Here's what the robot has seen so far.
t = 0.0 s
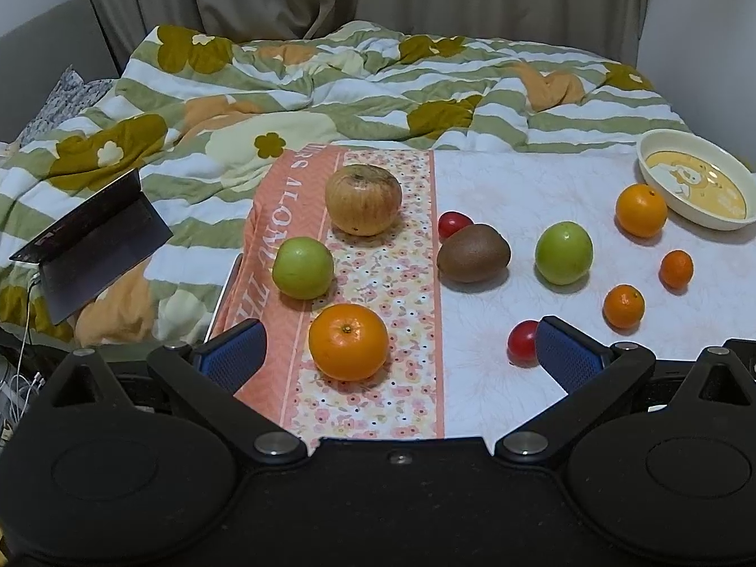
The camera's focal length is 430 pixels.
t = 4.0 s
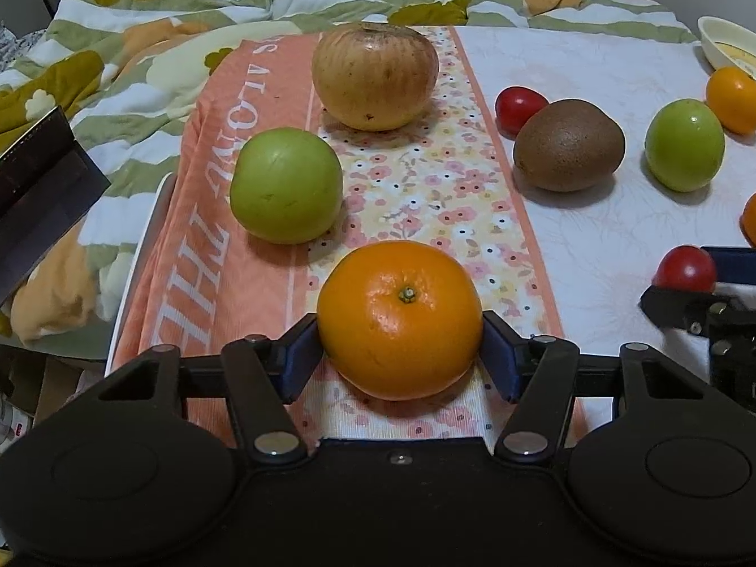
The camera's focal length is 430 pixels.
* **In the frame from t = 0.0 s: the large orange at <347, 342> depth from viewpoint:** 11.0 inches
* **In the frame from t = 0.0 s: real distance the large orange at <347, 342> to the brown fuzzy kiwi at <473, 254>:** 5.1 inches
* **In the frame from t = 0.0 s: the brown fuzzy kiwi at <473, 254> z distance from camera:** 13.7 inches
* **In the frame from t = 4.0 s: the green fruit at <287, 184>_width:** 1.9 inches
